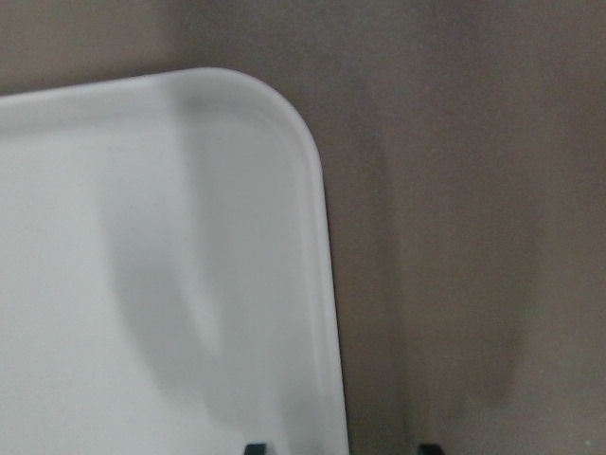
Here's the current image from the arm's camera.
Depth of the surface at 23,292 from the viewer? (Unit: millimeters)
157 mm from the camera.
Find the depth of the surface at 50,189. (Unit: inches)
Looks like 6 in.
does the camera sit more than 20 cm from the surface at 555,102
No.
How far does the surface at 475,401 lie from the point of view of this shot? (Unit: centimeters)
It's about 15 cm away.
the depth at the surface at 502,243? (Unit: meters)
0.14 m from the camera.
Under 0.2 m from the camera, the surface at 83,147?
Yes.
